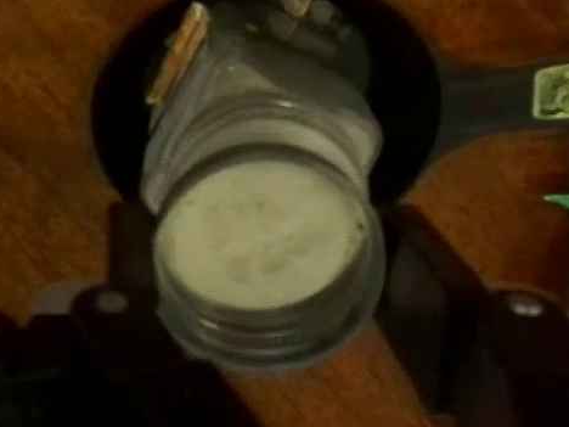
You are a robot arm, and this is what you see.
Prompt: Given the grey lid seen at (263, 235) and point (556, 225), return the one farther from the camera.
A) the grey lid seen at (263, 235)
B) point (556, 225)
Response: B

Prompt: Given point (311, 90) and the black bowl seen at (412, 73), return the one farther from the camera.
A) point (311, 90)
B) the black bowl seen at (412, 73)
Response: B

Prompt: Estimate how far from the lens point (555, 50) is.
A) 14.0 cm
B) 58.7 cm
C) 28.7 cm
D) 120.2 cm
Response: C

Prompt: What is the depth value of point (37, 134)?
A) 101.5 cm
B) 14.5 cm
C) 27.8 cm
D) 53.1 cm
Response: C

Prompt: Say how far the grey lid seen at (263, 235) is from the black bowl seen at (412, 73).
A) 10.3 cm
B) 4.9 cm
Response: A

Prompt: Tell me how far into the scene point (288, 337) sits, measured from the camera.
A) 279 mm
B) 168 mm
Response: B

